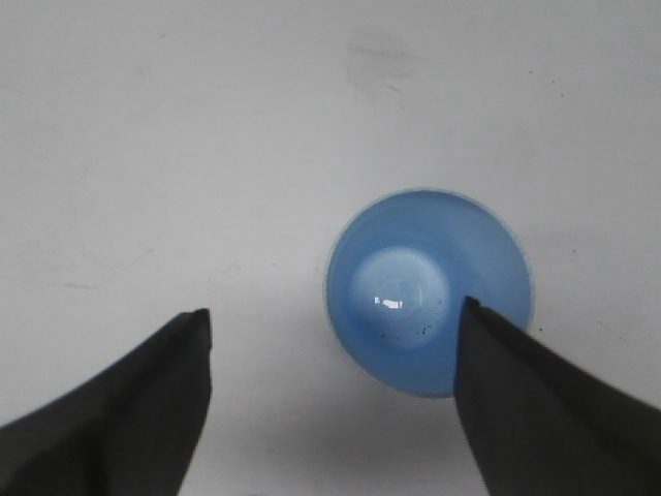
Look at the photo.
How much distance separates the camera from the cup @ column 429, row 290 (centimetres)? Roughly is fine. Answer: 26 centimetres
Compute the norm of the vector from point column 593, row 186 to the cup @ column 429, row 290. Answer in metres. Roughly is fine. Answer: 0.11 metres
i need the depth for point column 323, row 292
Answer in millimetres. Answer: 262 millimetres
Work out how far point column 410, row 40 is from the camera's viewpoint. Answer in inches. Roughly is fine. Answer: 11 inches
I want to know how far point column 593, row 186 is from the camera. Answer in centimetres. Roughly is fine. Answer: 27 centimetres
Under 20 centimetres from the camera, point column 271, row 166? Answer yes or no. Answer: no
